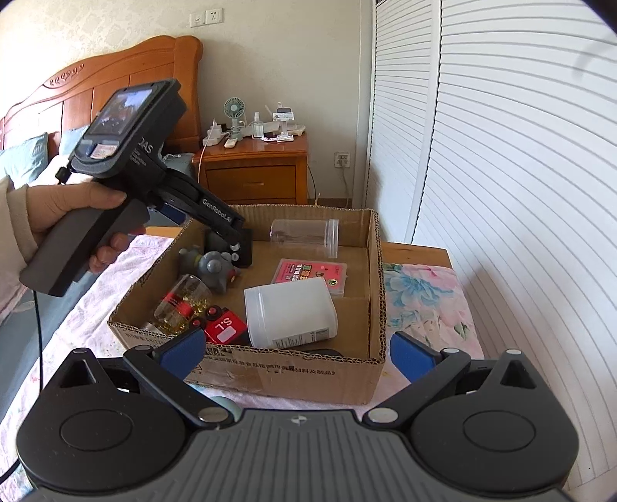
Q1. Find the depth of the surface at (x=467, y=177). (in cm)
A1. 47.9 centimeters

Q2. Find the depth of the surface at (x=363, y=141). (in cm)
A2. 139.7 centimeters

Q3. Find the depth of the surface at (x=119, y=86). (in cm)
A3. 103.6 centimeters

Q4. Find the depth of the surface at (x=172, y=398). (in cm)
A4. 6.0 centimeters

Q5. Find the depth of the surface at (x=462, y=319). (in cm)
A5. 31.4 centimeters

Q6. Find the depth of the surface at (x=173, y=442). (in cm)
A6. 4.5 centimeters

